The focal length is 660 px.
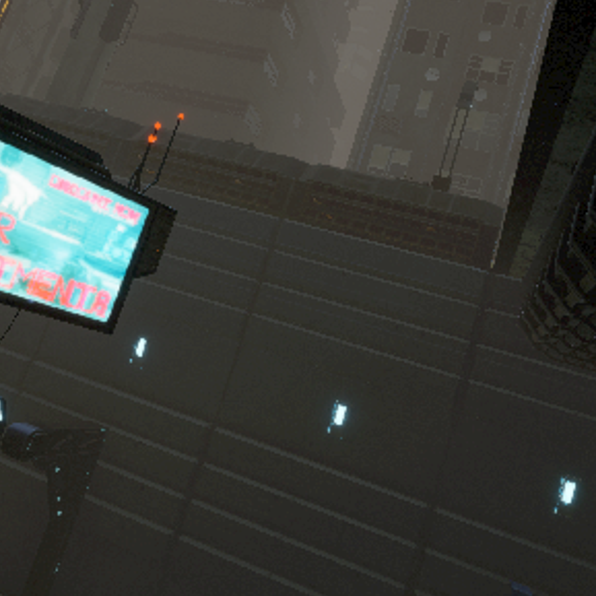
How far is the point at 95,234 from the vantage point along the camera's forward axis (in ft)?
22.6

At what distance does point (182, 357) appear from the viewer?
1893 cm

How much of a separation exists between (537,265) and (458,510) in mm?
6929

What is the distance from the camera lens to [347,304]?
18.1 m

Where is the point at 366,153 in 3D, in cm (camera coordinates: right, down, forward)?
(306, -656, 2888)

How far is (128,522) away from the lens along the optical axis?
59.9 ft

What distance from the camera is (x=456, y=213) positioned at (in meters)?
18.1

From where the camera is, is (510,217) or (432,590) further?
(432,590)

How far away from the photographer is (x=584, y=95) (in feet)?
24.6

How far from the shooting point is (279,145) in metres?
37.6

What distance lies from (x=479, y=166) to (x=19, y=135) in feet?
84.0

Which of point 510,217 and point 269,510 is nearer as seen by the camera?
point 510,217

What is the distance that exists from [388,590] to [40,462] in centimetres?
889

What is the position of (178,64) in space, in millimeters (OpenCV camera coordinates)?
(-6136, -12108, 32877)

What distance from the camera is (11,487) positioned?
19.2 meters

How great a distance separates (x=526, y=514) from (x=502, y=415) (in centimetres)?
230

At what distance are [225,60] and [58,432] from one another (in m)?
22.0

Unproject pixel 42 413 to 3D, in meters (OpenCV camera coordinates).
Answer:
(-7.28, 3.17, 19.39)

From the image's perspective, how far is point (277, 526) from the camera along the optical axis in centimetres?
1741

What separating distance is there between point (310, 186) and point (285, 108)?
19.2 m

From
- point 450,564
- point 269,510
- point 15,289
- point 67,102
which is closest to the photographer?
point 15,289

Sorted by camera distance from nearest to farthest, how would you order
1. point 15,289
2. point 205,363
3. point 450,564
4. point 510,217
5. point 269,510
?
point 15,289 < point 510,217 < point 450,564 < point 269,510 < point 205,363

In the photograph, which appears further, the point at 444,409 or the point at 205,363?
the point at 205,363
